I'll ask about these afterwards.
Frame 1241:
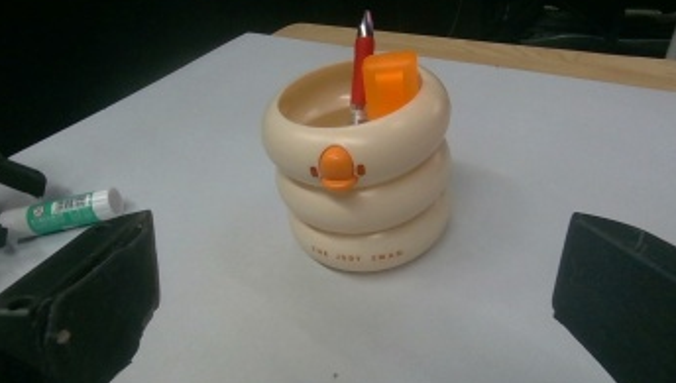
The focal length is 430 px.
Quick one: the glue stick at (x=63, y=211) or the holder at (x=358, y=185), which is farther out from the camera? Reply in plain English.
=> Looks like the glue stick.
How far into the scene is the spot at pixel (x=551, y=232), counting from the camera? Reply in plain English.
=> That's 26.0 centimetres.
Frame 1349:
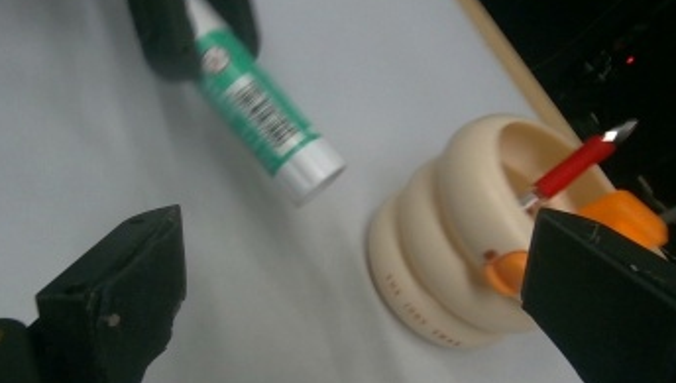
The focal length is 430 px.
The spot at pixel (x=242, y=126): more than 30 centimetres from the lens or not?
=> no
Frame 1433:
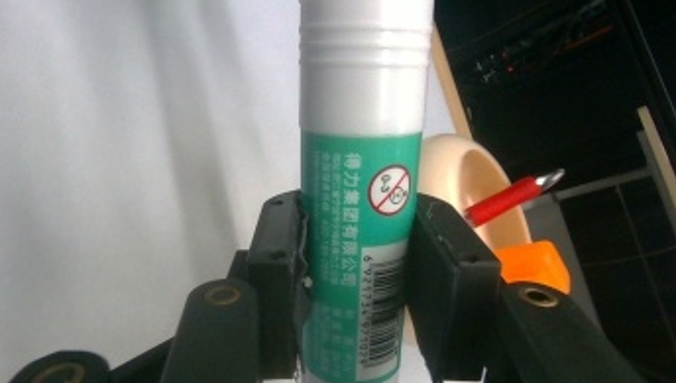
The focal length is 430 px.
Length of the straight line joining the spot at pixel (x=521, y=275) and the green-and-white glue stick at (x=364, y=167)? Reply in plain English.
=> They're about 14.2 centimetres apart.
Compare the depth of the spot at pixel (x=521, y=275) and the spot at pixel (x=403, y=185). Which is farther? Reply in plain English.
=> I think the spot at pixel (x=521, y=275).
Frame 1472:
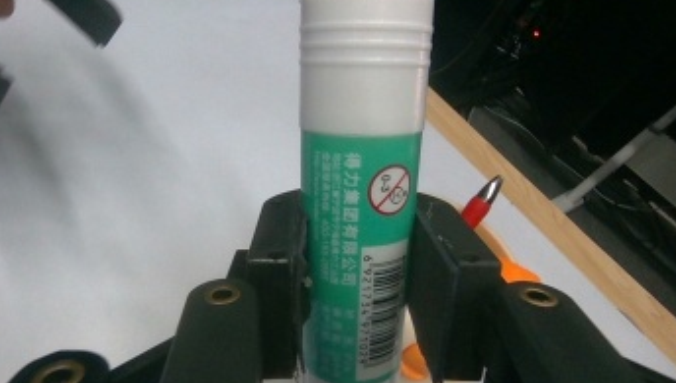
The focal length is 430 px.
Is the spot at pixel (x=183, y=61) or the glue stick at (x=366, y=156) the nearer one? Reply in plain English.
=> The glue stick at (x=366, y=156) is closer.
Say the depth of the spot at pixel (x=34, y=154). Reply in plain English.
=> I'd estimate 27.3 centimetres.
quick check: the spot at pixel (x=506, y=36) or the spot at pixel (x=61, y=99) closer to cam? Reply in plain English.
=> The spot at pixel (x=61, y=99) is nearer the lens.
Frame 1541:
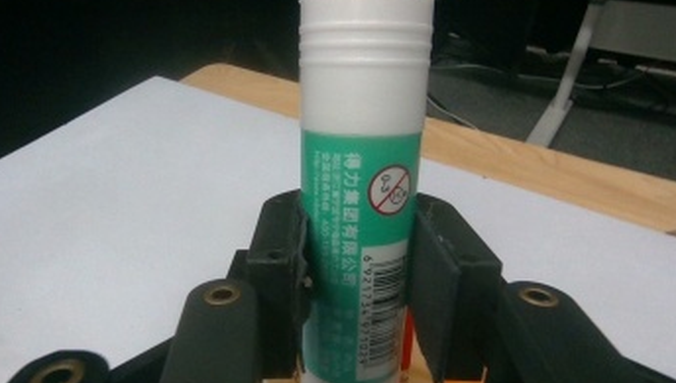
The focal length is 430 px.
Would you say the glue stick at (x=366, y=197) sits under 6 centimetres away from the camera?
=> no
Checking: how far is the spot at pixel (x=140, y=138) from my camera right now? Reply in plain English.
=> Estimated at 40.8 centimetres.
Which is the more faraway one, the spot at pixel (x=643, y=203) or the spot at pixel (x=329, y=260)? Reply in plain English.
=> The spot at pixel (x=643, y=203), I'd say.
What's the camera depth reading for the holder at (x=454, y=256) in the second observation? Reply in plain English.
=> Depth: 19.5 centimetres.
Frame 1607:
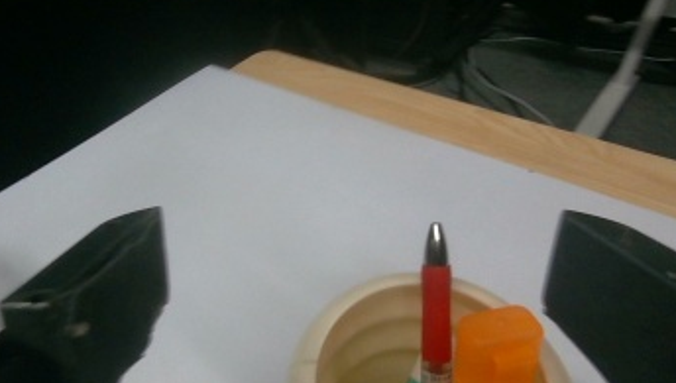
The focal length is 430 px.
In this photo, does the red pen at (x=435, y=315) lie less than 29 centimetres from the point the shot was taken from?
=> yes
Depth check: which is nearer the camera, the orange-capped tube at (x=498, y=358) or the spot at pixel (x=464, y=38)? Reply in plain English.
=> The nearer one is the orange-capped tube at (x=498, y=358).
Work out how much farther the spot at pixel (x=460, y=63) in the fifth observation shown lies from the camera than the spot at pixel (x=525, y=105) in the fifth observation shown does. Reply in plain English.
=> Roughly 27.6 centimetres farther from the camera.
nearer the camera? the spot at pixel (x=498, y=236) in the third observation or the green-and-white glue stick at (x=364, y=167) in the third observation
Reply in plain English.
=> The green-and-white glue stick at (x=364, y=167) in the third observation is nearer the lens.
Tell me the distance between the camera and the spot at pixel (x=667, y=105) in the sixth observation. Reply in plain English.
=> Looks like 143.2 centimetres.
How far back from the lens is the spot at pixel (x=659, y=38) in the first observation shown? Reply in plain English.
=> Looks like 163.0 centimetres.
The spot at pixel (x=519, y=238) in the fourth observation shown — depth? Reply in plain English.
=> The camera is 41.1 centimetres from the spot at pixel (x=519, y=238) in the fourth observation shown.
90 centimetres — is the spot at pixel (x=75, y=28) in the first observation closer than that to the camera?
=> yes
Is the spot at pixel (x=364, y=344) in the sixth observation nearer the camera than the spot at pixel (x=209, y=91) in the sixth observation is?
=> yes
